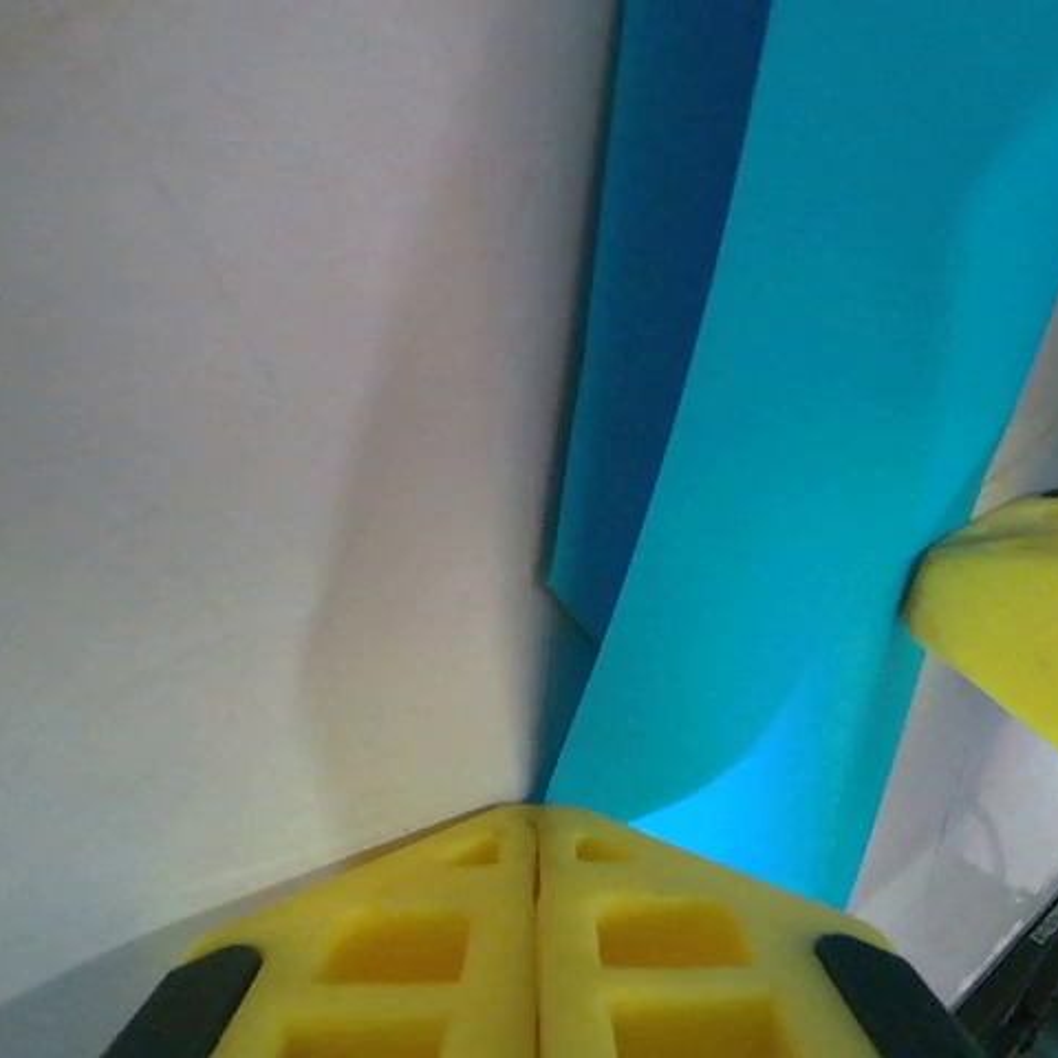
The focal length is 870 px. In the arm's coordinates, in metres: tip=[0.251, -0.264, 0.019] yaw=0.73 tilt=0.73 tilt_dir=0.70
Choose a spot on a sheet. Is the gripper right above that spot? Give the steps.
Sheet: pixel (832, 397)
Spot straight below the gripper: (521, 836)
Error right in the image ≈ 0.045 m
Error up in the image ≈ 0.041 m
Image right, in the arm's axes = (cos(yaw), sin(yaw)) = (cos(0.73), sin(0.73)) = (0.745, 0.667)
Image up, in the arm's axes = (-sin(yaw), cos(yaw)) = (-0.667, 0.745)
Move = error right * image right + error up * image up = 0.045 * (0.745, 0.667) + 0.041 * (-0.667, 0.745) = (0.006, 0.061) m
Goal = tip + move = (0.251, -0.264) + (0.006, 0.061) = (0.257, -0.203) m
Length of the move = sqrt(0.006^2 + 0.061^2) = 0.061 m
Lined up (within 0.02 m)? 0.061 >= 0.02, so no
